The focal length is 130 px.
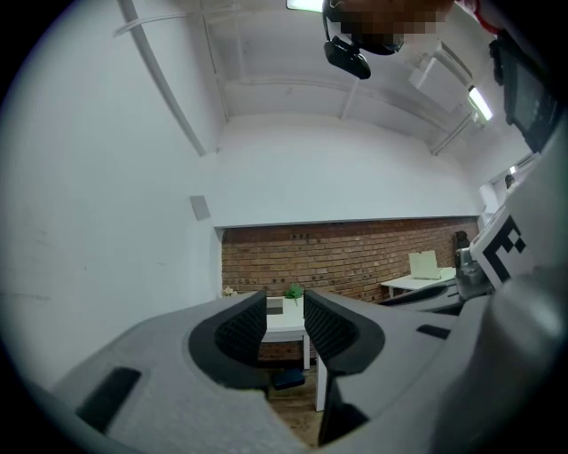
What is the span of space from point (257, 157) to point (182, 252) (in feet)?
3.906

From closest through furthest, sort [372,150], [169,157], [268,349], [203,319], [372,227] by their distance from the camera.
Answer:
[203,319]
[169,157]
[268,349]
[372,227]
[372,150]

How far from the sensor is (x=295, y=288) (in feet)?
3.576

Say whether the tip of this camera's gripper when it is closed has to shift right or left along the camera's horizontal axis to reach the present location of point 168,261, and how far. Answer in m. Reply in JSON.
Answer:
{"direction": "left", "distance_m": 0.777}

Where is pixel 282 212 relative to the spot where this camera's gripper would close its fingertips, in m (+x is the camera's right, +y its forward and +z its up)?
(-0.009, 1.095, 0.177)

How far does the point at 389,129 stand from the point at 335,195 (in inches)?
77.50

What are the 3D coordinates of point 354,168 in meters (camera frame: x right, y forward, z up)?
(0.830, 1.368, 0.673)

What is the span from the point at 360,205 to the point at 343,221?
0.262 m

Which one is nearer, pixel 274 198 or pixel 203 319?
pixel 203 319

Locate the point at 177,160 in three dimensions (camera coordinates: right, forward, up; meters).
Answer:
(-0.824, 0.830, 0.513)

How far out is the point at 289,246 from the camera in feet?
4.186

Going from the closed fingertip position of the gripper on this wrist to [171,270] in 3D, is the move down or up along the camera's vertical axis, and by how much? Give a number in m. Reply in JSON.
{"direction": "down", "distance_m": 0.256}

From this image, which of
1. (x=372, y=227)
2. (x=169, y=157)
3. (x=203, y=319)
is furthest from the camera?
(x=372, y=227)

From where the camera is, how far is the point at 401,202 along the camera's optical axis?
49.98 inches

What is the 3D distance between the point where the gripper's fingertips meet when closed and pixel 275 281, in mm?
1170

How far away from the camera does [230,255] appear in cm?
123.9

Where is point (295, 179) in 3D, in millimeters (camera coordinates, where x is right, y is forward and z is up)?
(132, 1298, 469)

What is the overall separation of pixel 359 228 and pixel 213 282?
1538mm

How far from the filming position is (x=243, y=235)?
1297 millimetres

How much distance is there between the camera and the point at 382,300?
1111mm

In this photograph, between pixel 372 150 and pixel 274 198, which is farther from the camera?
pixel 372 150

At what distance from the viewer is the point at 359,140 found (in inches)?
59.64

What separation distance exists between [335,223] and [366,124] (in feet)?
6.069

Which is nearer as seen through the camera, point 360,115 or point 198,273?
point 198,273

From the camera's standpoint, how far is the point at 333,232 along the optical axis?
1.313 metres

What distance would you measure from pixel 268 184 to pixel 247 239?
0.582 meters

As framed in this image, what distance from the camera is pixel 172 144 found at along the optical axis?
2.426 feet
